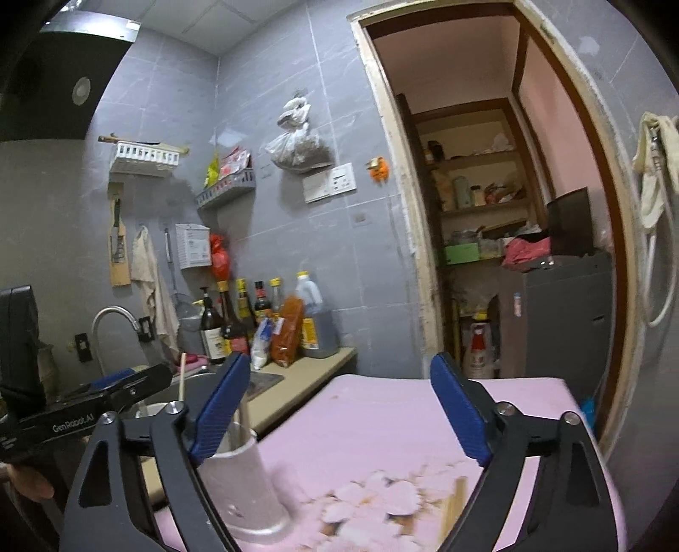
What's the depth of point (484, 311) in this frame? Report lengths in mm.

About 1669 mm

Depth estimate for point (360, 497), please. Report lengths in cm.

About 21.8 cm

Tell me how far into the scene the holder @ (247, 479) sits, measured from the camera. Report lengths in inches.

About 6.4 in

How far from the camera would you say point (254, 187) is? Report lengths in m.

About 0.898 m

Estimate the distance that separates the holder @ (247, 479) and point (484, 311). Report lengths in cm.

About 189.2 cm

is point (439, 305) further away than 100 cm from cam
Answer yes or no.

No

